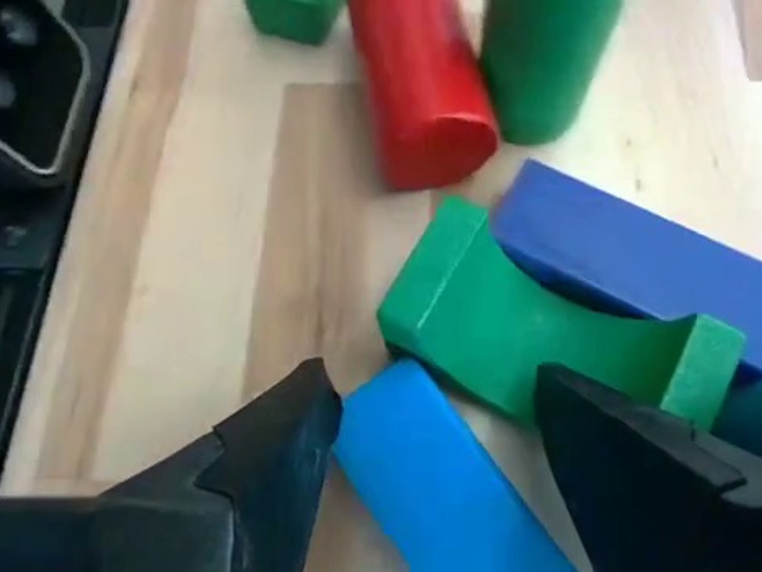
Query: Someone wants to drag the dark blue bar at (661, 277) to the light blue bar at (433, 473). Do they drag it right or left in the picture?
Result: Left
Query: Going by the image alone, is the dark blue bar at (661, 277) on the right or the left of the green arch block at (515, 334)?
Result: Right
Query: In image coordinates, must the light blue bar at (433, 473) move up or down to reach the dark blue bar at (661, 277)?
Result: Up
